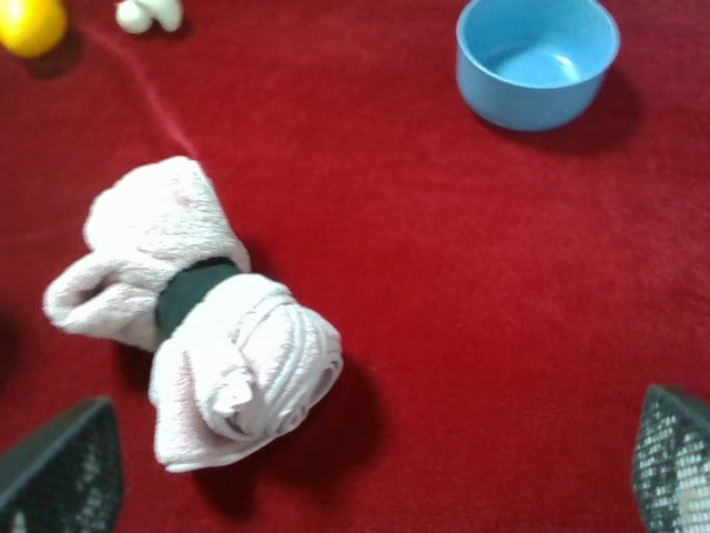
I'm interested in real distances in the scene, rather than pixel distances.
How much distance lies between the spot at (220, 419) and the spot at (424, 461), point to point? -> 12.4 cm
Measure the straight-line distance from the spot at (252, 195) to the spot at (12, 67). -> 25.3 cm
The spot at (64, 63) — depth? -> 57.2 cm
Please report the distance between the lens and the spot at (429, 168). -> 50.5 cm
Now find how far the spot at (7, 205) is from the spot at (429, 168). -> 31.1 cm
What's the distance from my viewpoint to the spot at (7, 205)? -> 49.9 cm
